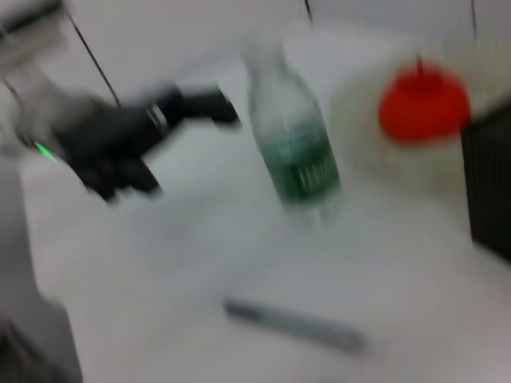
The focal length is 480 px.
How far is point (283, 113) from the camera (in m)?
0.374
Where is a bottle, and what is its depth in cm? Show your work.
Pixel: (295, 152)
Edges: (256, 142), (322, 120)
Apparent size = sqrt((322 - 256)^2 + (142 - 120)^2) = 70 px
Real size ≈ 5.7 cm
Distance from the camera = focal length * real size / apparent size = 480 * 5.7 / 70 = 39.1 cm
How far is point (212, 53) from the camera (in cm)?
89.6
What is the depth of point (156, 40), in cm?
85.3
